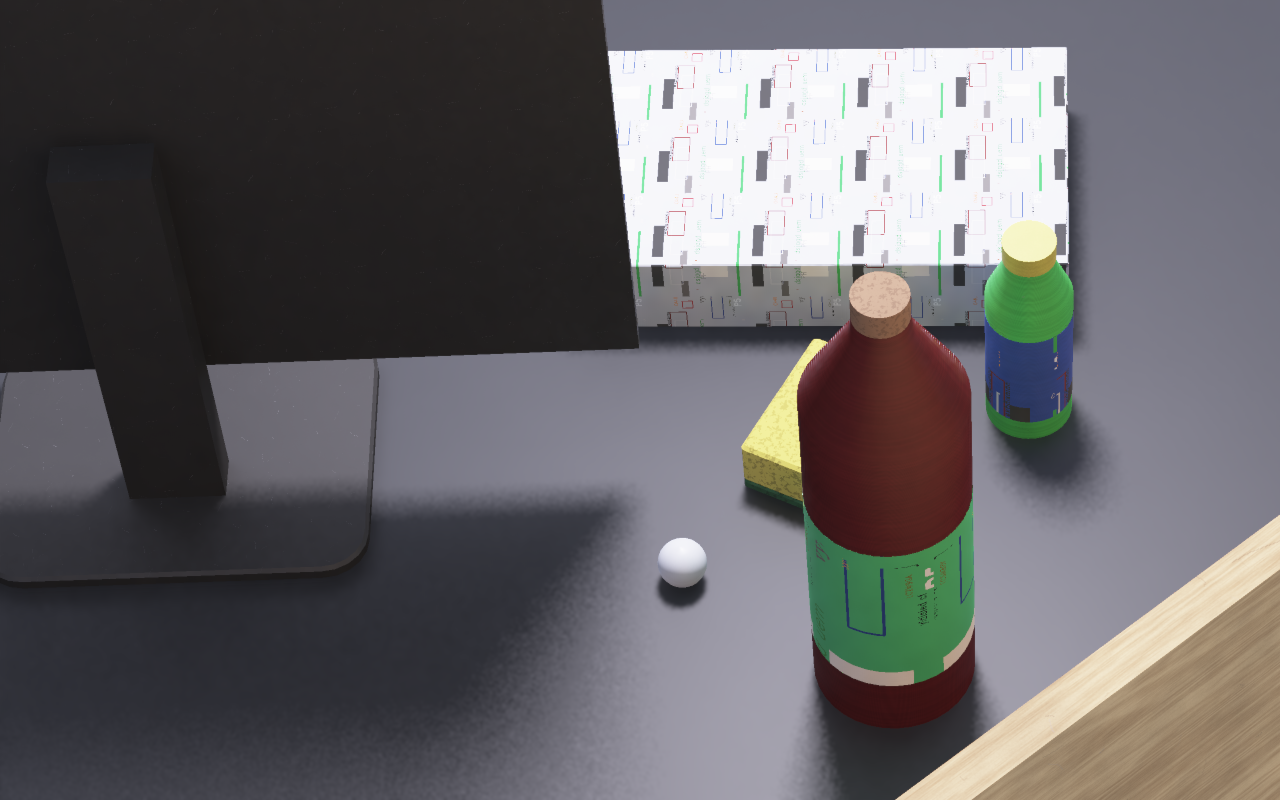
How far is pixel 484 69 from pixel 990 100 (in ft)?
1.419

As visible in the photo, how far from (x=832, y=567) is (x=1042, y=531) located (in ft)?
0.691

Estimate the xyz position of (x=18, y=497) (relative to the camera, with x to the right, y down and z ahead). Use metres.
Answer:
(-0.354, 0.056, 2.446)

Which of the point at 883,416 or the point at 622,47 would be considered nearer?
the point at 883,416

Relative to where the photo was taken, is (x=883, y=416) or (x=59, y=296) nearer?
(x=883, y=416)

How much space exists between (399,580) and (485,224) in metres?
0.229

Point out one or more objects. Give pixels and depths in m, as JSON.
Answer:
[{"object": "monitor", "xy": [275, 259], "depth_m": 2.317}, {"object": "box", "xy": [833, 177], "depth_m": 2.495}]

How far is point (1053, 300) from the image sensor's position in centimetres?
235.4

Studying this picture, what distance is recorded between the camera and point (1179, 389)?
2.450 metres

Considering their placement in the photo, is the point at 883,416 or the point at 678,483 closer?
the point at 883,416

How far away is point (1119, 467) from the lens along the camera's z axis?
2418 mm

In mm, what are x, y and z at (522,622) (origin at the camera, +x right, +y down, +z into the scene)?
(-65, 123, 2379)

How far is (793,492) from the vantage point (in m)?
2.406

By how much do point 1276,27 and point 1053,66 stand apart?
0.554ft

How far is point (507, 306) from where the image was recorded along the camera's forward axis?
7.698 feet

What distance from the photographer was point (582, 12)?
2.166m

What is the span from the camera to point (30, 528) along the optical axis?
2.432 m

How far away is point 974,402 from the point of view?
2.454 metres
